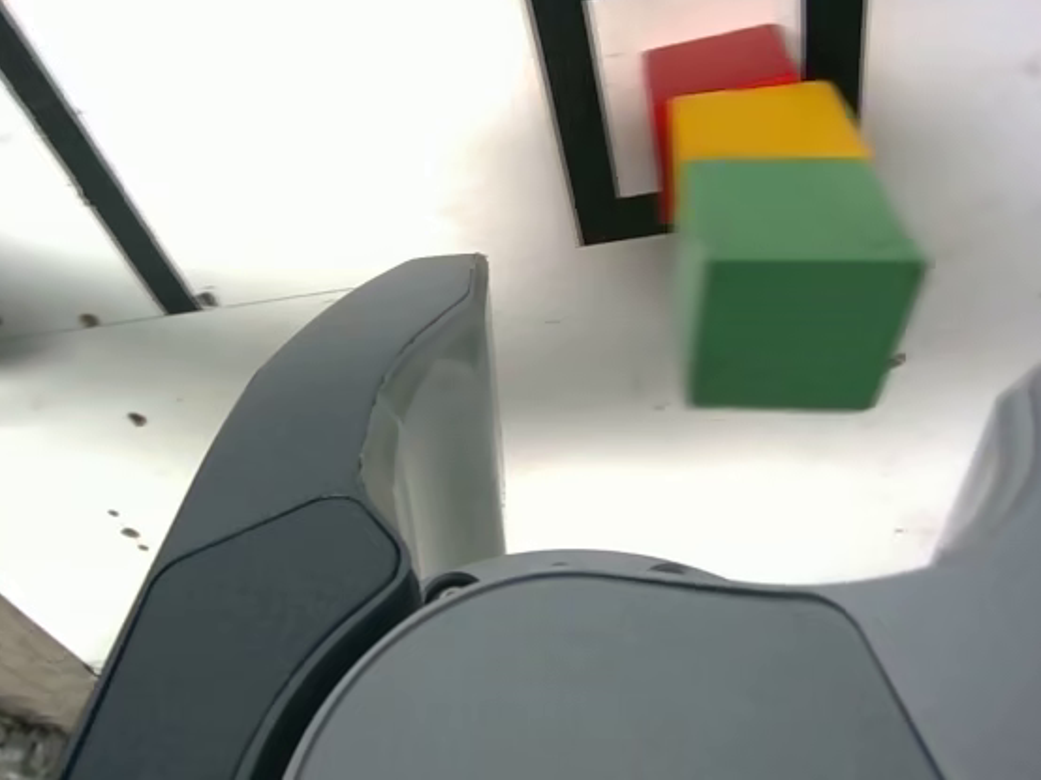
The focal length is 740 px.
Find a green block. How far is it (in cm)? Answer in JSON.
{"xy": [799, 280], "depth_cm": 13.1}
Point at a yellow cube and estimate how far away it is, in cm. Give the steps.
Pixel: (799, 121)
Edges: (673, 150), (845, 110)
Apparent size = √((845 − 673)² + (150 − 110)²) = 177 px
Real size ≈ 4.2 cm
Depth = focal length × real size ÷ apparent size = 740 × 4.2 ÷ 177 = 17.6 cm
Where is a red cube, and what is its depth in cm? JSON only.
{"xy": [750, 57], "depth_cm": 20.8}
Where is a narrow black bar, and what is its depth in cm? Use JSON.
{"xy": [2, 42], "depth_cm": 25.4}
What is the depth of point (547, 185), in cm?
26.4
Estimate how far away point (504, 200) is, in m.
0.27
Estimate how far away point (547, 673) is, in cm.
5.4
